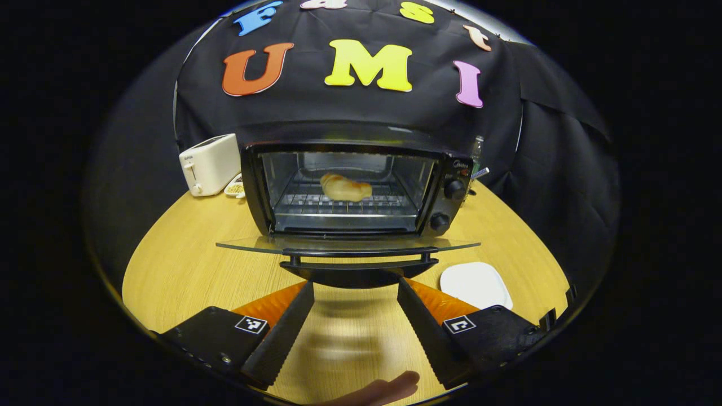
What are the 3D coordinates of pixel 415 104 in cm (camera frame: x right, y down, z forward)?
(20.9, -43.0, 53.7)

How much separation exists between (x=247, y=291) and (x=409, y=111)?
0.725 m

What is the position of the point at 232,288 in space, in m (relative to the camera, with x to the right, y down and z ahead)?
(-0.179, 0.131, 0.184)

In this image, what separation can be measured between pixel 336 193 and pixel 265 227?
12.7 centimetres

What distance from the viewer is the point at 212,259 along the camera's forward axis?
0.215 metres

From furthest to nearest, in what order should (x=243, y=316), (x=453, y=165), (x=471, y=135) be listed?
(x=471, y=135), (x=453, y=165), (x=243, y=316)

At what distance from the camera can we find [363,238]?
27.8 centimetres

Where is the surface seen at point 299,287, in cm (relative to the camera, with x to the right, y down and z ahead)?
(-4.6, 7.1, 12.2)

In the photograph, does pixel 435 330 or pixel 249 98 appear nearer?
pixel 435 330

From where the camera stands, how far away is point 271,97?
18.25 inches

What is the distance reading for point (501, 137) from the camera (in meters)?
0.608

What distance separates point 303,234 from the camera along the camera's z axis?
0.870ft

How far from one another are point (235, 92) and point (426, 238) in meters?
0.793

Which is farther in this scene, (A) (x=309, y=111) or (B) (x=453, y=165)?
(A) (x=309, y=111)

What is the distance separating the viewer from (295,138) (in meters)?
0.197

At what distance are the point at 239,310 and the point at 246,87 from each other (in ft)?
2.408

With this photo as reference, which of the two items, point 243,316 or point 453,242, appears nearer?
point 243,316

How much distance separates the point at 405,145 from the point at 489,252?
28.3 centimetres

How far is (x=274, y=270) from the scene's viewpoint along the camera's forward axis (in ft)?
0.745

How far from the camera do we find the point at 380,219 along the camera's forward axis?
0.956 feet

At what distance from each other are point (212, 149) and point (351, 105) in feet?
1.514

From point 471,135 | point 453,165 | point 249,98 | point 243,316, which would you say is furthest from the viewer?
point 471,135

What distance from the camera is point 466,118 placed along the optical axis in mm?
565
